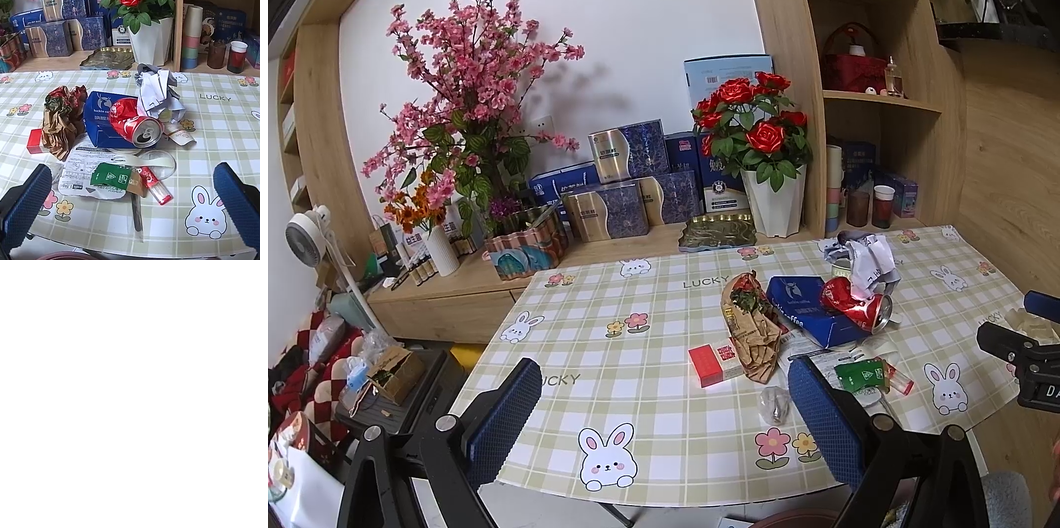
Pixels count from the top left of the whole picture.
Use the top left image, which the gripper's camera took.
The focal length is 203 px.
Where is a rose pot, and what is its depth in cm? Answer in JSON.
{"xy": [149, 44], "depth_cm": 67.0}
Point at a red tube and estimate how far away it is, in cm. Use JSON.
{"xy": [156, 185], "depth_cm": 32.8}
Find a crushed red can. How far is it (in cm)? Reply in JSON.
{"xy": [135, 124], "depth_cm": 31.2}
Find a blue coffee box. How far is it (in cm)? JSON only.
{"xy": [100, 122], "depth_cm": 35.7}
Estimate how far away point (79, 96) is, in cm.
43.2
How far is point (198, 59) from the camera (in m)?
0.80
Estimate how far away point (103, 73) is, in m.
0.66
